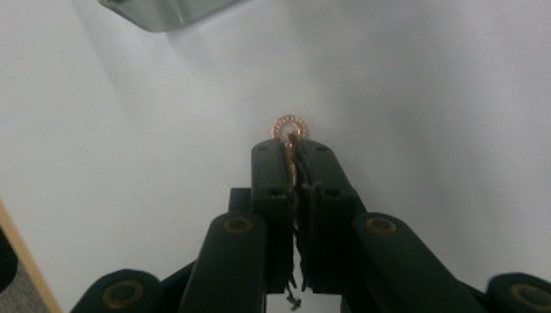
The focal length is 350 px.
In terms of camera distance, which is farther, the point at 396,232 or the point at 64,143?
the point at 64,143

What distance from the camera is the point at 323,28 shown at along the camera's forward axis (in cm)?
13.0

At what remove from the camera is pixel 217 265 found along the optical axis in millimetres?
61

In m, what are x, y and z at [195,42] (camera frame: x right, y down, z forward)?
(-0.030, -0.042, 0.128)

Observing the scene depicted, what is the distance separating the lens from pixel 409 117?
0.447 ft

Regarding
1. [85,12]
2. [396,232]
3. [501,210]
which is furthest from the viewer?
[501,210]

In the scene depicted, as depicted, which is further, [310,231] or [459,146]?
[459,146]

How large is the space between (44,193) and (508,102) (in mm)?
182

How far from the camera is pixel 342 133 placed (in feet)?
0.445

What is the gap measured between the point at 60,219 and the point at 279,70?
0.341ft

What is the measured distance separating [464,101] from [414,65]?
24 mm

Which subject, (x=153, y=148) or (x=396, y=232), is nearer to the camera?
(x=396, y=232)

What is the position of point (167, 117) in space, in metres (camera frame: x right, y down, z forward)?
(-0.041, -0.015, 0.131)

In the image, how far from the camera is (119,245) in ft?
0.450

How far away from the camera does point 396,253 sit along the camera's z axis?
0.214 ft

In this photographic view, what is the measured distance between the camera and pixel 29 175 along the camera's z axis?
13.1 centimetres

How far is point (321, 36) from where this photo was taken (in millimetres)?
130

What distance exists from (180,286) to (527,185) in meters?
0.141

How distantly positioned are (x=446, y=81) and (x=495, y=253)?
72 mm

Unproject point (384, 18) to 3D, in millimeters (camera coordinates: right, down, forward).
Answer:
(40, -50, 131)

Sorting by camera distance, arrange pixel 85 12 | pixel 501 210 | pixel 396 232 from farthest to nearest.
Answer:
pixel 501 210
pixel 85 12
pixel 396 232

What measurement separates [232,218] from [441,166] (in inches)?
3.86

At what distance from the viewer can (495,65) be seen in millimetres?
136
